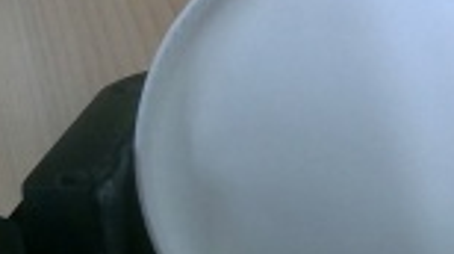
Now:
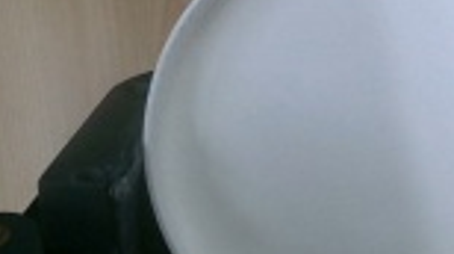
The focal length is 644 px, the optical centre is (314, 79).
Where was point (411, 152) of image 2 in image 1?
moved
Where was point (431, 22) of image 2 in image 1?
moved
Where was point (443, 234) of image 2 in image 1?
moved
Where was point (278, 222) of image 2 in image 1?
moved
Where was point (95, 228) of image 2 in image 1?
on the gripper
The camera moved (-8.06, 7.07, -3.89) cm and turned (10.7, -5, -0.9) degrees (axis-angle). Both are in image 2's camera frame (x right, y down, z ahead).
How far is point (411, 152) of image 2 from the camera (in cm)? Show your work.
Same point in image 1: it moved, so can't triangulate
Depth by eye ≈ 7.9 cm
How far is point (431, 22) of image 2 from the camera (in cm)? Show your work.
Same point in image 1: it moved, so can't triangulate
Depth by eye ≈ 8.1 cm
